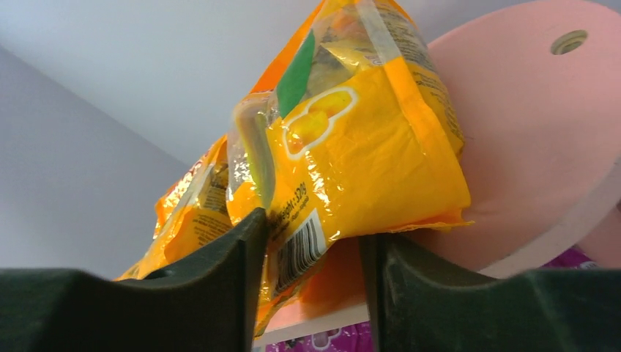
What's the distance from my viewpoint to point (222, 23) in mm? Digits only. -> 381
Could you figure out which of point (600, 102) and point (507, 49) is farther away? -> point (507, 49)
Which one is farther, camera-wise: point (336, 15) or point (103, 37)? -> point (103, 37)
